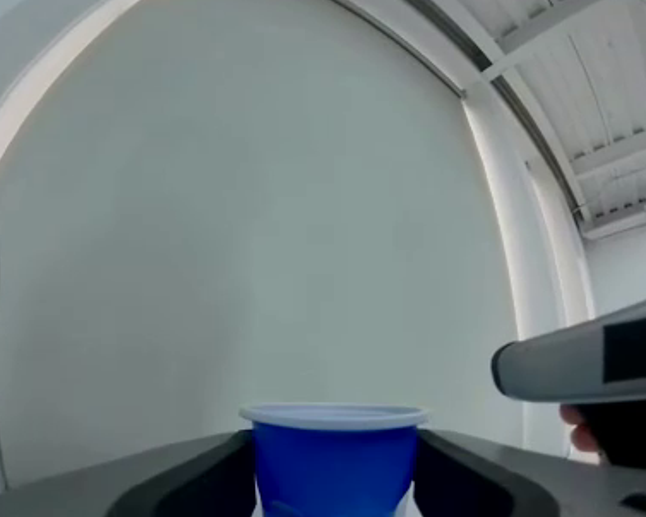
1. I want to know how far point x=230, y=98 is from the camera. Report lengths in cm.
47.2 centimeters
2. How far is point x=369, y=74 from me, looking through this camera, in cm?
83.4 centimeters
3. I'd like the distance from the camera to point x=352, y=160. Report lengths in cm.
59.6 centimeters
